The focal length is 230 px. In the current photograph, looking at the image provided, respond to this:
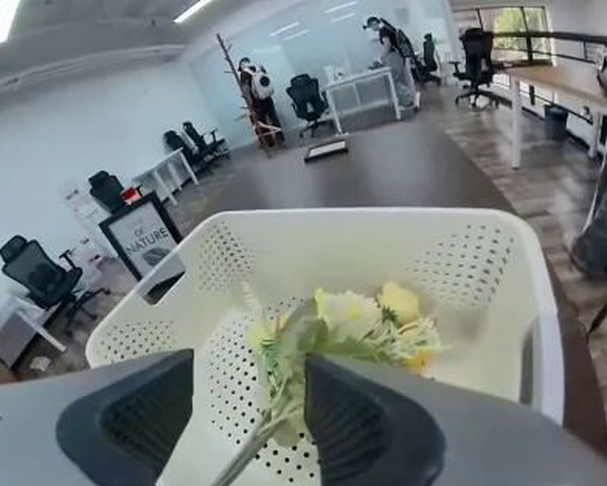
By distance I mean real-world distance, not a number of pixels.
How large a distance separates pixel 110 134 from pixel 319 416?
4514 millimetres

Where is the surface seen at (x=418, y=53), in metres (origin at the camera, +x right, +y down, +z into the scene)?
(2.229, -3.350, 3.502)

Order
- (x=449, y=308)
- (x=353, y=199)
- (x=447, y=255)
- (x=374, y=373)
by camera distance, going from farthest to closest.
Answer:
(x=353, y=199)
(x=449, y=308)
(x=447, y=255)
(x=374, y=373)

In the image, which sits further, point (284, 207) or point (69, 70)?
point (69, 70)

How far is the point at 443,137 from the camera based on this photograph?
0.63 m

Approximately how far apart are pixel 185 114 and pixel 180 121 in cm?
27.5

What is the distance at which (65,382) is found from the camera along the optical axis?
0.160 feet

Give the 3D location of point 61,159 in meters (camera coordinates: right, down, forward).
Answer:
(-3.341, -1.228, 2.120)

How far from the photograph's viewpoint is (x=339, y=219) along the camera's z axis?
9.33 inches

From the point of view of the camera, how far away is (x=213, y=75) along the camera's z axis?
13.590 ft

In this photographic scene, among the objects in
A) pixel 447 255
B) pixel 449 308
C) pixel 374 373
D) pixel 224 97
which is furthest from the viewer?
pixel 224 97

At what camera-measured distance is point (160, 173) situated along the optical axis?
3.61 m

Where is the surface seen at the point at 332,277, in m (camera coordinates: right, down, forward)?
(0.037, 0.042, 0.292)

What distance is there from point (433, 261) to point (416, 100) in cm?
434.6

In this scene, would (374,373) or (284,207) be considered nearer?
(374,373)

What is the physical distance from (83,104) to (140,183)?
65.26 inches

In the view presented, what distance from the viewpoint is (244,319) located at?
1.146 feet

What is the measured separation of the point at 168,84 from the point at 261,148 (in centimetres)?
247.5

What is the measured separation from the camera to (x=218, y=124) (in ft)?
15.81

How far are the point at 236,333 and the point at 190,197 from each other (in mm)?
3812

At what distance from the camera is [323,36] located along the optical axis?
134.06 inches

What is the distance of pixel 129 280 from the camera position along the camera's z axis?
217.2 cm

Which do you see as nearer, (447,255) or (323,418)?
(323,418)
